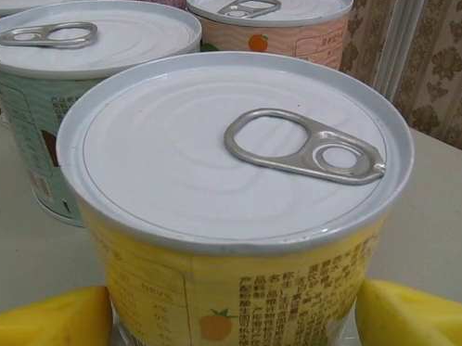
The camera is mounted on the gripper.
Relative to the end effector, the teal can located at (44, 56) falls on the left.
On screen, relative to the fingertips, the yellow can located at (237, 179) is higher.
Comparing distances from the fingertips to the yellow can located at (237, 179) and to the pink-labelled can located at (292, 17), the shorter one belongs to the yellow can.
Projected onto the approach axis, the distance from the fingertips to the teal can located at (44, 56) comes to 47 mm.
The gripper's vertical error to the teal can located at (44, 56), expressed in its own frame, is 54 mm up.
